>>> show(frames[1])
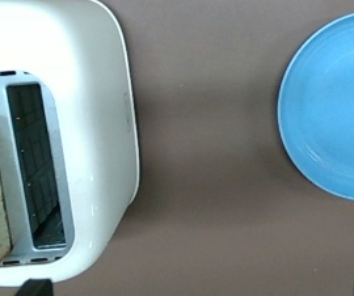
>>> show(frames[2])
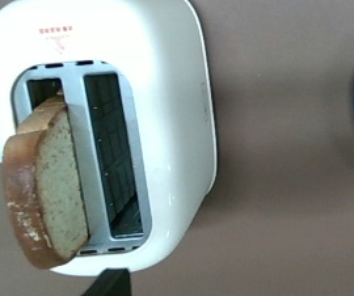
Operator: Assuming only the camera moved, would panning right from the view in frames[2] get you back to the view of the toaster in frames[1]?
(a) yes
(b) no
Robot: (a)
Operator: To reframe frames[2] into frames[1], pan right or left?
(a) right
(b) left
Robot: (a)
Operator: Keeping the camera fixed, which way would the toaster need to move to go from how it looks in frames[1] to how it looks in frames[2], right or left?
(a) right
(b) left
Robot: (a)
